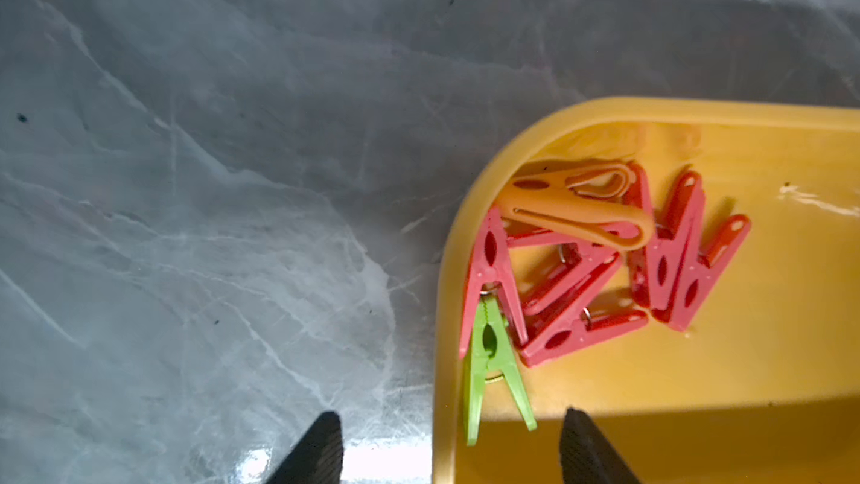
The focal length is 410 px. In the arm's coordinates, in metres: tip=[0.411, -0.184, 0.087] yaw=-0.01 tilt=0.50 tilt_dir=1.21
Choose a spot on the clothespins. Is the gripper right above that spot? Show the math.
Clothespins: at (557, 333)
Spot straight below the gripper: (460, 428)
Error right in the image ~ 0.051 m
Error up in the image ~ 0.001 m
Image right, in the arm's axes = (cos(yaw), sin(yaw)) = (cos(-0.01), sin(-0.01)) = (1.000, -0.010)
Image up, in the arm's axes = (-sin(yaw), cos(yaw)) = (0.010, 1.000)
Move = error right * image right + error up * image up = 0.051 * (1.000, -0.010) + 0.001 * (0.010, 1.000) = (0.051, 0.000) m
Goal = tip + move = (0.411, -0.184) + (0.051, 0.000) = (0.462, -0.184) m
Length of the move = sqrt(0.051**2 + 0.000**2) = 0.051 m
Lined up (within 0.02 m)? 0.051 >= 0.02, so no
